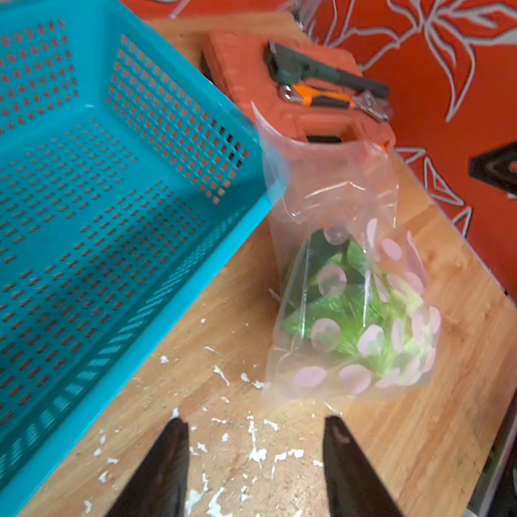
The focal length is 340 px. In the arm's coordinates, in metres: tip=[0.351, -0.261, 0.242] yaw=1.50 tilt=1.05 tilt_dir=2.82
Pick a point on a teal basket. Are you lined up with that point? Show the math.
Teal basket: pixel (20, 193)
Spot straight below the gripper: (146, 444)
Error right in the image ≈ -0.146 m
Error up in the image ≈ 0.189 m
Image right, in the arm's axes = (cos(yaw), sin(yaw)) = (cos(1.50), sin(1.50)) = (0.071, 0.997)
Image up, in the arm's axes = (-sin(yaw), cos(yaw)) = (-0.997, 0.071)
Move = error right × image right + error up × image up = -0.146 × (0.071, 0.997) + 0.189 × (-0.997, 0.071) = (-0.199, -0.132) m
Target = tip + move = (0.351, -0.261) + (-0.199, -0.132) = (0.152, -0.393) m
Distance to move = √((-0.199)² + (-0.132)²) = 0.239 m
Lined up (within 0.02 m)? 0.239 ≥ 0.02, so no
